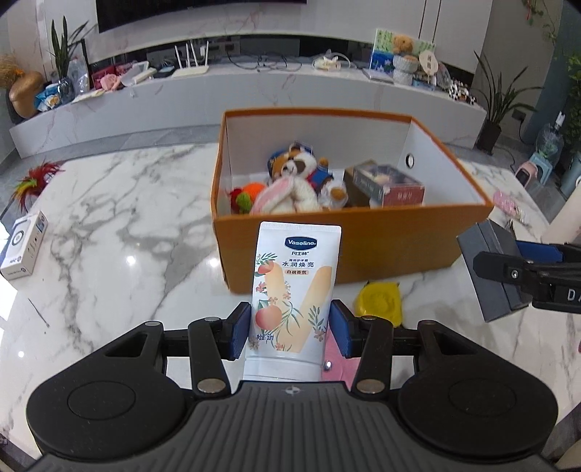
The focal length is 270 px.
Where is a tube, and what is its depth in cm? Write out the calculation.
Pixel: (294, 290)
Endpoints: (251, 298), (329, 306)
Span in pixels = √((329 - 251)² + (306 - 298)²) = 78 px
True span ≈ 4.2 cm
Distance = focal length · true span / span in pixels = 270 · 4.2 / 78 = 14.5 cm
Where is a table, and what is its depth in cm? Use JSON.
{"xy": [108, 225], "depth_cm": 34.3}
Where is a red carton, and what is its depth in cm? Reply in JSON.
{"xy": [393, 185], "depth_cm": 27.5}
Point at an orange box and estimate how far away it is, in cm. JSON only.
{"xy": [363, 246], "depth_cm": 25.2}
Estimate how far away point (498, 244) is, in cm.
15.6
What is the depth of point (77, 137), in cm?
126.8
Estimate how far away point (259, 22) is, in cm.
112.2
